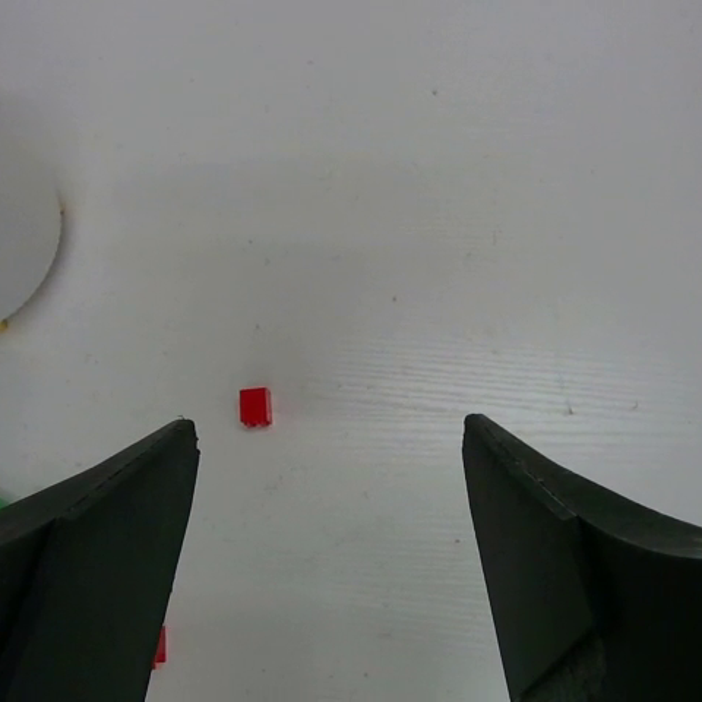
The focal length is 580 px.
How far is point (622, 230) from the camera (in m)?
0.363
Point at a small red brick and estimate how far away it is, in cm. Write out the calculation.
Location: (255, 407)
Opposite edges: (255, 388), (255, 427)
Apparent size = 427 - 388 = 39 px
Actual size ≈ 2.3 cm
Distance = focal length · actual size / apparent size = 580 · 2.3 / 39 = 34.2 cm
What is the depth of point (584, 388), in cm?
33.9
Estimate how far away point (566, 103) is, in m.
0.389
